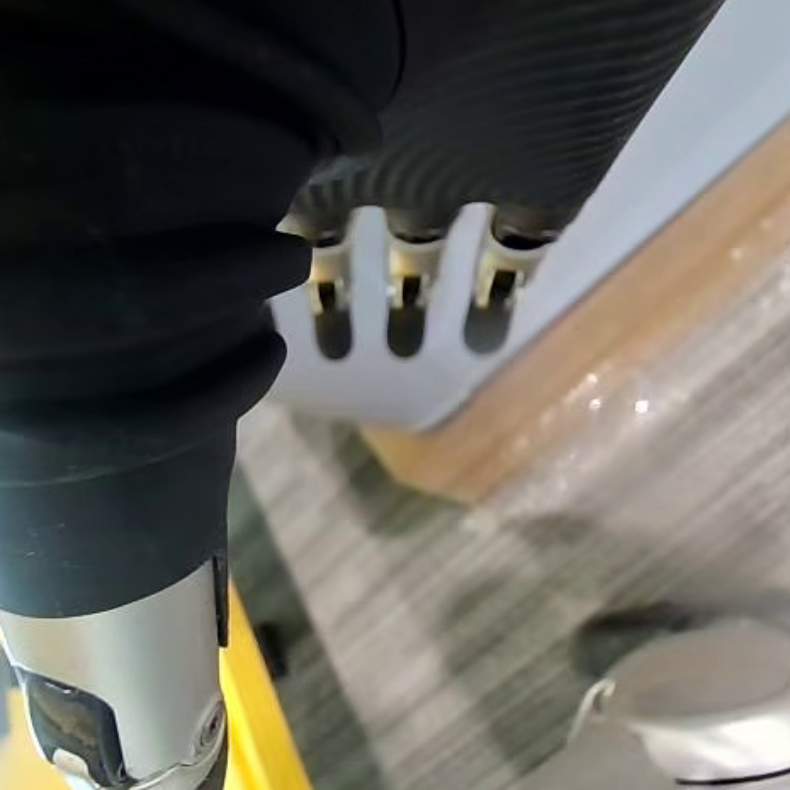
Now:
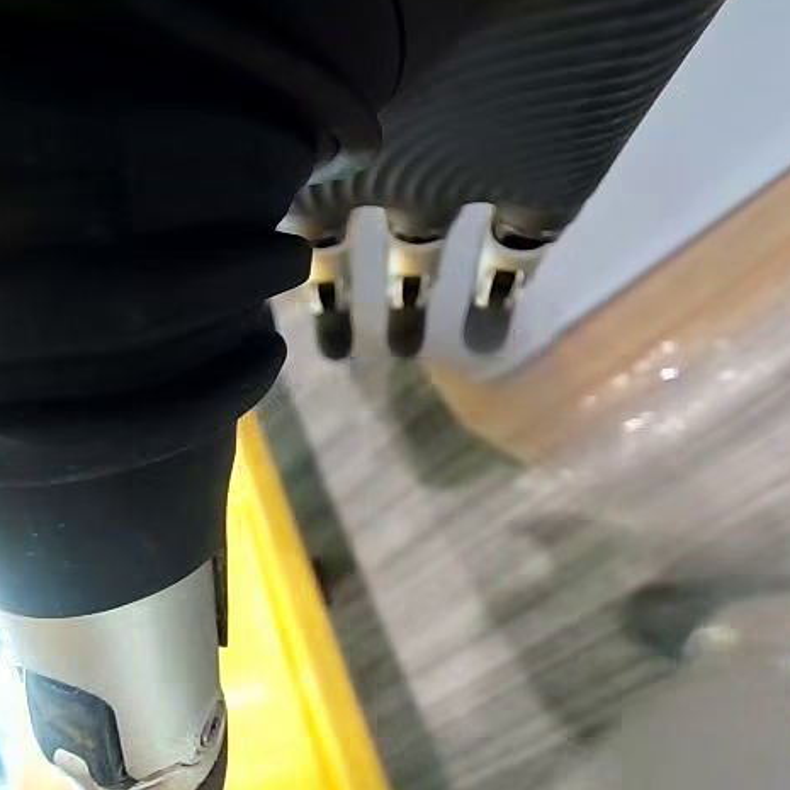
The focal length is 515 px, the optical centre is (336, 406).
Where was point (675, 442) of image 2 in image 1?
[602, 475]
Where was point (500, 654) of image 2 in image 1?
[459, 705]
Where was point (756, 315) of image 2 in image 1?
[662, 348]
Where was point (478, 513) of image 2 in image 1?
[426, 560]
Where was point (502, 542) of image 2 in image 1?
[451, 588]
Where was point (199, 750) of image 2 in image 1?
on the gripper
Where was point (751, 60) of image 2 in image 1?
hidden
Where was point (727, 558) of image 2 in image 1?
[663, 585]
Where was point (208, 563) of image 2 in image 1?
on the gripper
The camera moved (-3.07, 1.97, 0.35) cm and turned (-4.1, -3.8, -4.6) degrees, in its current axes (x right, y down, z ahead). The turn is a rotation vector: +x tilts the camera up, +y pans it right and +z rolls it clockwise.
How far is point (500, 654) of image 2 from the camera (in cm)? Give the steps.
Same point in image 1: (459, 705)
Lens distortion: small
With the camera's turn undone = (459, 705) rotated by (4.1, 3.8, 4.6) degrees = (468, 672)
Disparity in x = 468 - 500 = -32 px
Pixels from centre = 468 - 336 = 132 px
Depth = (focal length * move right - pixels from centre * move ahead) / disparity = (515 * (-3.07) - 132 * 0.35) / (-32) = (-1581.05 - 46.2) / (-32) = -1627.25 / (-32) = 50.9 cm
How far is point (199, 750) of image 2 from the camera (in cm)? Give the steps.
Same point in image 1: it moves with the camera, so can't triangulate
Depth ≈ 7.1 cm
